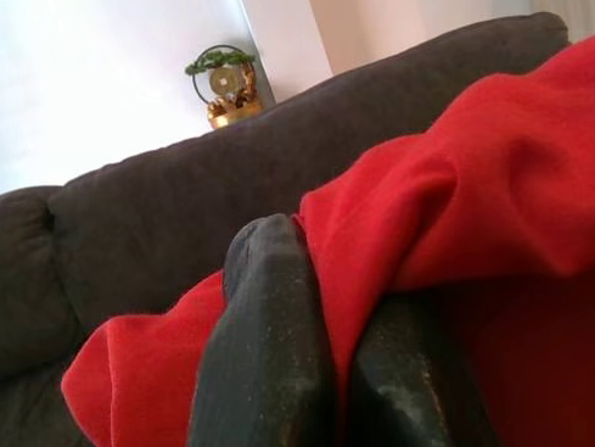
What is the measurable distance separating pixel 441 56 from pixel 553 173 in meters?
0.516

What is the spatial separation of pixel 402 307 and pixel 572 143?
0.117 ft

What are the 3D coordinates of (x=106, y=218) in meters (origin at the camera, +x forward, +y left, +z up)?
(0.540, 0.210, 0.006)

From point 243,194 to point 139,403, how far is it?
0.440 metres

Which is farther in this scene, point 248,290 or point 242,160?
point 242,160

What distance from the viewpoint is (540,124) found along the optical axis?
7.4 centimetres

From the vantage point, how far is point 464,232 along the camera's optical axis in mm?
62

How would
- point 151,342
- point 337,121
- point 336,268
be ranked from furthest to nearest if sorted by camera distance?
point 337,121, point 151,342, point 336,268

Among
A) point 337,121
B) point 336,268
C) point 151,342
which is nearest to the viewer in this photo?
point 336,268

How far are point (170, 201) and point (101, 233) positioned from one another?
8.9 centimetres

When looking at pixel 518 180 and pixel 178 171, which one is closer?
pixel 518 180

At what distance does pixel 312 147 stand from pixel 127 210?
211 mm

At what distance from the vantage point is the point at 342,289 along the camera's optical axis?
2.42 inches

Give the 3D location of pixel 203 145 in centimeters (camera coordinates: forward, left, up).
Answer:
(53.3, 10.1, 8.4)

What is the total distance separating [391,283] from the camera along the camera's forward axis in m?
0.063

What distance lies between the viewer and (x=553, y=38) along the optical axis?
55.4 cm

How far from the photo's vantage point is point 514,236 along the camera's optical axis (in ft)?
0.207

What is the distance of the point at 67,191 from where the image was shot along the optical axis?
56.4cm

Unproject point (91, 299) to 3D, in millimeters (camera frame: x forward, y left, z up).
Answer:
(562, 234, -86)

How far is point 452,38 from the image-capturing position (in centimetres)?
54.8

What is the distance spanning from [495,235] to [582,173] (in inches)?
0.65

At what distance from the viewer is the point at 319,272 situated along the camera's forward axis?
6.5 centimetres

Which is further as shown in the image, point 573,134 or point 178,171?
point 178,171
